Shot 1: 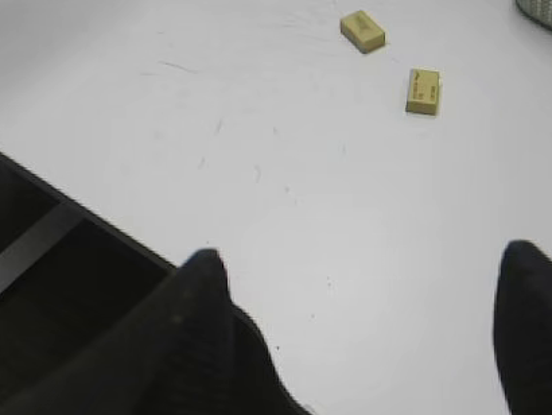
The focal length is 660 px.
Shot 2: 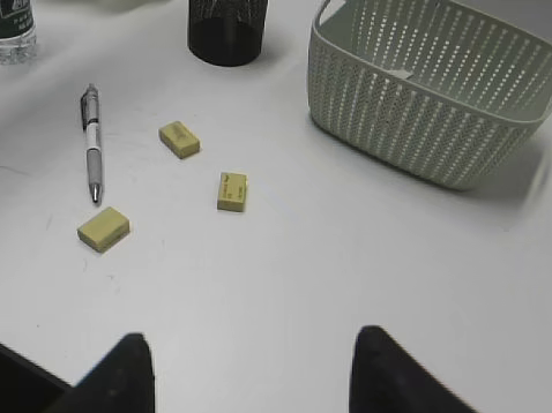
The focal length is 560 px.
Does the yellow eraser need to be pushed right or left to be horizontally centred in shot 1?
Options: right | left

left

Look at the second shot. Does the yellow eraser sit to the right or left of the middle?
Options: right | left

left

